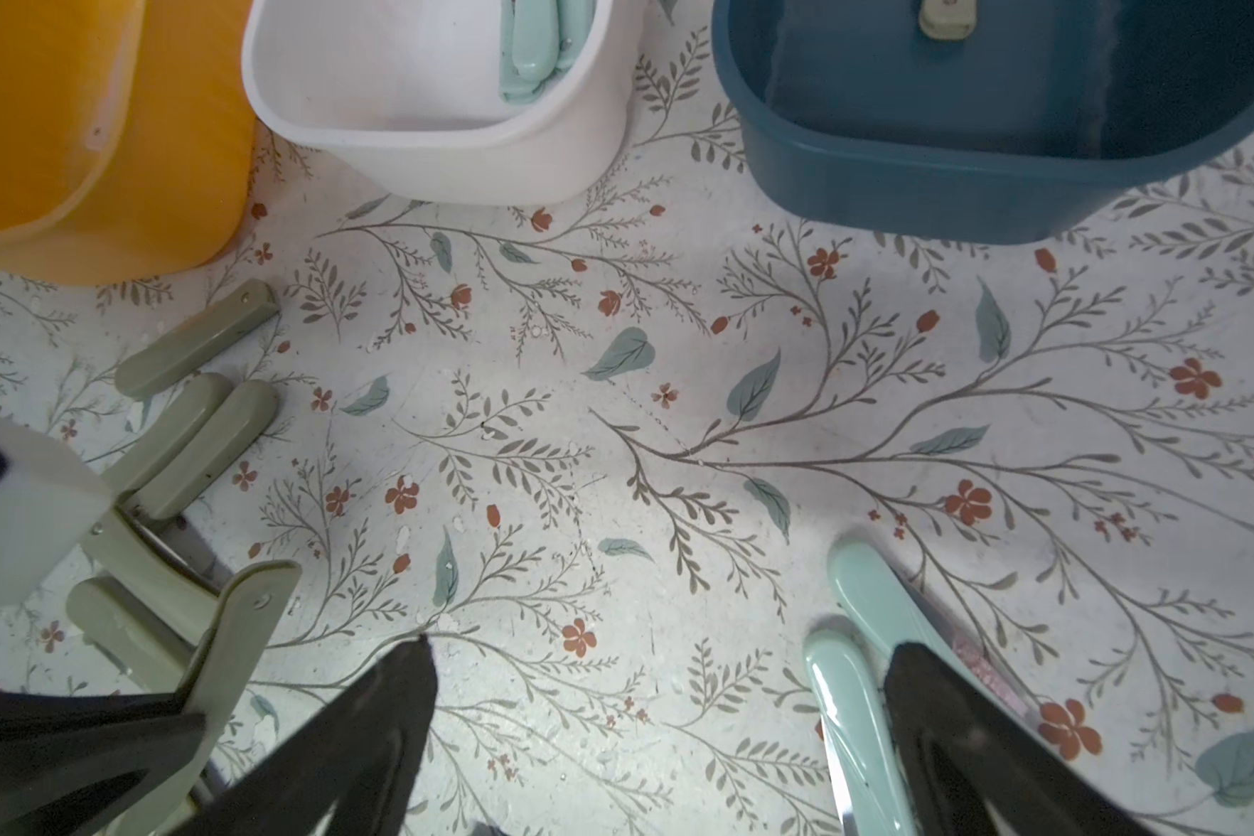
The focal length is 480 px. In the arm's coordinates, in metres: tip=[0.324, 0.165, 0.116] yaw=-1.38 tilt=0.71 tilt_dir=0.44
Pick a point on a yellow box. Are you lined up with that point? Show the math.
Yellow box: at (120, 123)
Where the gripper would land if lowered vertically: (715, 592)
Gap right in the image ≈ -0.255 m
Gap up in the image ≈ 0.184 m
Image right, in the arm's axes = (cos(yaw), sin(yaw)) = (cos(-1.38), sin(-1.38)) = (0.190, -0.982)
Image up, in the arm's axes = (-sin(yaw), cos(yaw)) = (0.982, 0.190)
Move = gap right · image right + gap up · image up = -0.255 · (0.190, -0.982) + 0.184 · (0.982, 0.190) = (0.132, 0.285) m
New position = tip + move = (0.324, 0.165) + (0.132, 0.285) = (0.456, 0.450) m
Length of the move = √(0.132² + 0.285²) = 0.314 m
Lined up (within 0.02 m)? 0.314 ≥ 0.02, so no
